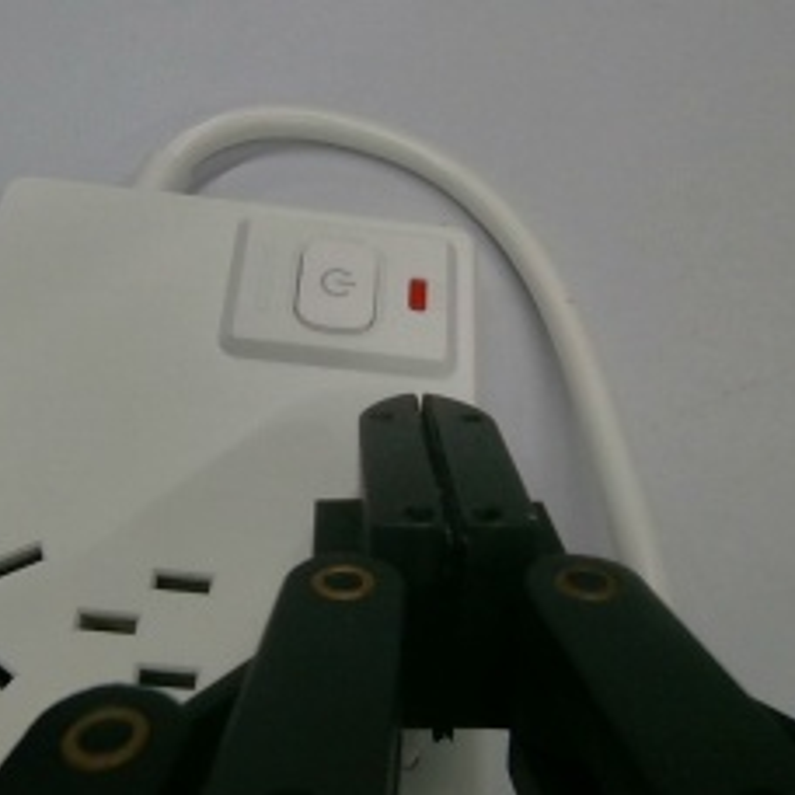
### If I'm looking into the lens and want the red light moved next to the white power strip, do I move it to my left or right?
Right

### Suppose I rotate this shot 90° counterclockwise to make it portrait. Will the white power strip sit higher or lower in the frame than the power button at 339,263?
Lower

